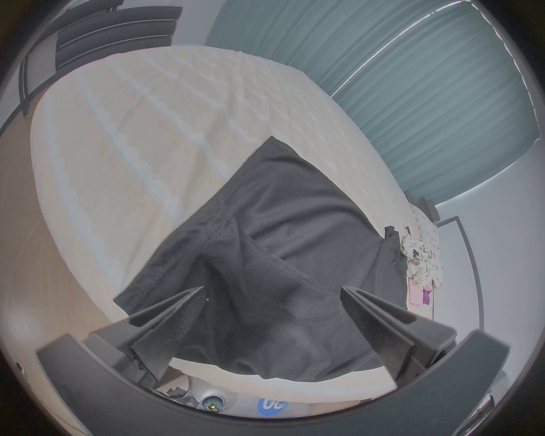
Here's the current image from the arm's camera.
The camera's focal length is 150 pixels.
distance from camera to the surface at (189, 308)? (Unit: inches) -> roughly 2.8 inches
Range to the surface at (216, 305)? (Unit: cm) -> roughly 10.1 centimeters
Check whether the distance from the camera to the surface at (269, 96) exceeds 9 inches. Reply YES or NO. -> YES
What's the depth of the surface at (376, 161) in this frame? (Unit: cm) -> roughly 76.1 centimeters
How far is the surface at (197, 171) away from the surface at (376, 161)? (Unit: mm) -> roughly 1003 millimeters
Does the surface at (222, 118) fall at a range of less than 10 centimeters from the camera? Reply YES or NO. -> NO
